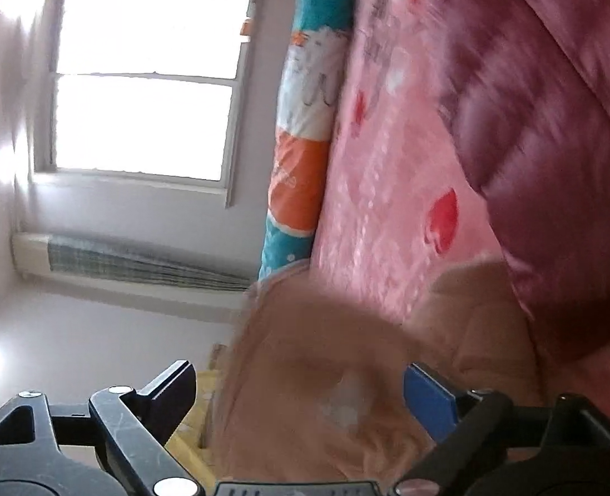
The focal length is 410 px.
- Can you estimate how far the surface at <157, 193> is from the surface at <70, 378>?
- 126 centimetres.
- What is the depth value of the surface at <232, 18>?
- 214 centimetres.
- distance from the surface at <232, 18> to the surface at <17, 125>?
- 155 centimetres.
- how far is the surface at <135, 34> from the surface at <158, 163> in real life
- 86 centimetres.
